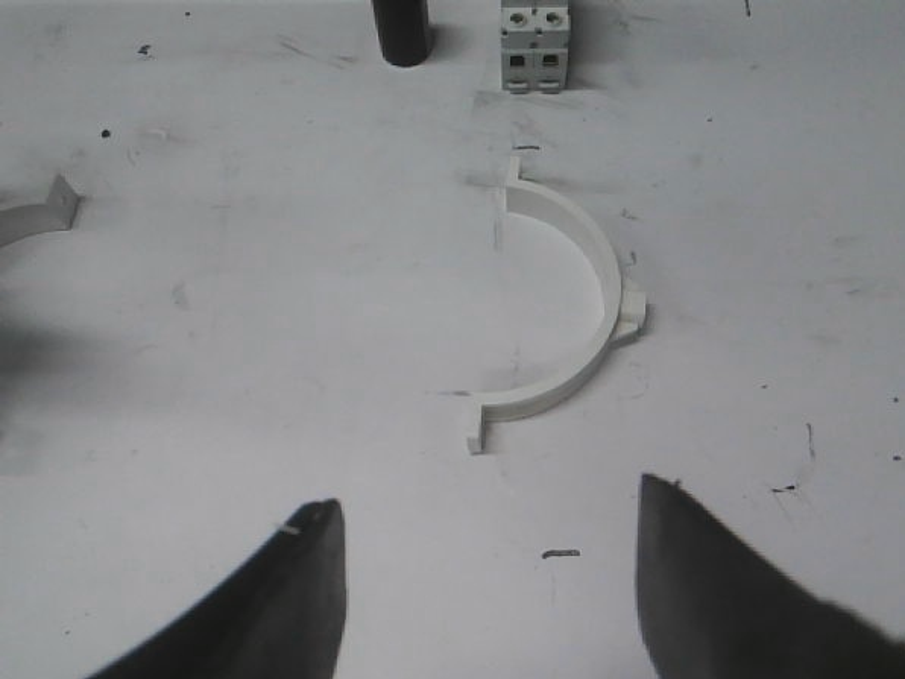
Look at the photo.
For alignment with the breaker at pixel [535, 31], would you move the gripper left or right?
right
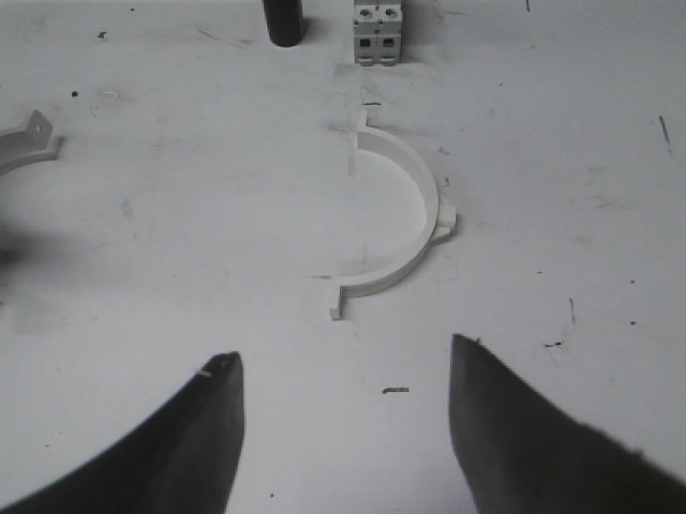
For alignment with the breaker at pixel [377, 20], would you move the gripper left or right?
right
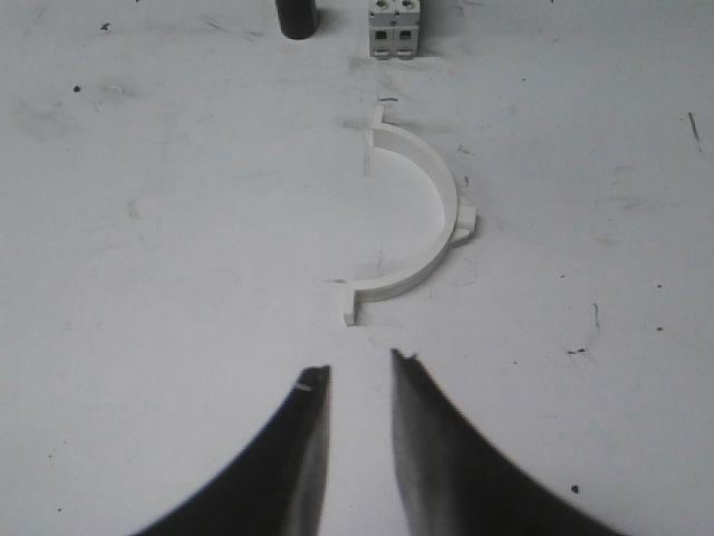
For alignment with the breaker at pixel [395, 19], would you move the gripper left or right?
right
